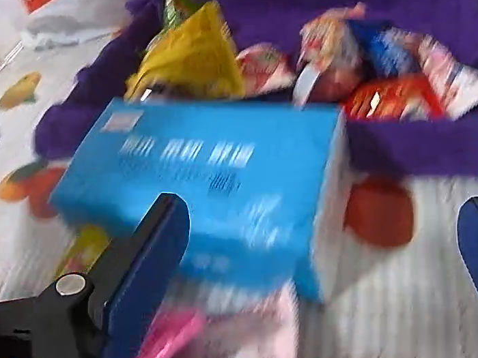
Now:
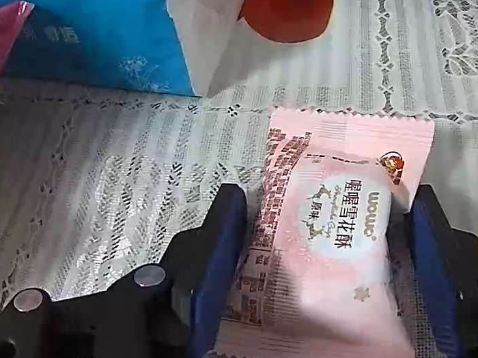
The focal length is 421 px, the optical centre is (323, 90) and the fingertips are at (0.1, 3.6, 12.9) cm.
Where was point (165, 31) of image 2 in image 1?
[307, 270]
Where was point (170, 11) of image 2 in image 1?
[313, 262]
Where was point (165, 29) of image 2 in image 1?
[307, 270]
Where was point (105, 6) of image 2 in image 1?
[257, 255]
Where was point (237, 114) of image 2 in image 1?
[355, 317]
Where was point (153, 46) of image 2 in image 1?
[296, 278]
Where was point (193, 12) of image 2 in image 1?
[324, 252]
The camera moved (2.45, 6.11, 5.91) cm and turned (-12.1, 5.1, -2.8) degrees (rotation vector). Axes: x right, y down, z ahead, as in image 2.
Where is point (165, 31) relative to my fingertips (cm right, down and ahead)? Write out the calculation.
Match in image 1: (307, 270)
Lens distortion: too large to triangulate
Estimated depth ≈ 12.8 cm
Right of the camera ≈ -5.1 cm
Down from the camera ≈ -1.9 cm
From the fingertips = (right, down, depth) − fingertips = (-5.1, -1.9, 12.8) − (0.1, 3.6, 12.9) = (-5.2, -5.5, -0.1) cm
Between the fingers? no
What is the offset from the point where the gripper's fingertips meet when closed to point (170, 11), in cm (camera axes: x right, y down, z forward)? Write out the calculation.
Match in image 1: (313, 262)
Lens distortion: too large to triangulate
Estimated depth ≈ 12.2 cm
Right of the camera ≈ -4.7 cm
Down from the camera ≈ -2.4 cm
From the fingertips = (right, down, depth) − fingertips = (-4.7, -2.4, 12.2) − (0.1, 3.6, 12.9) = (-4.8, -6.0, -0.7) cm
Between the fingers? no
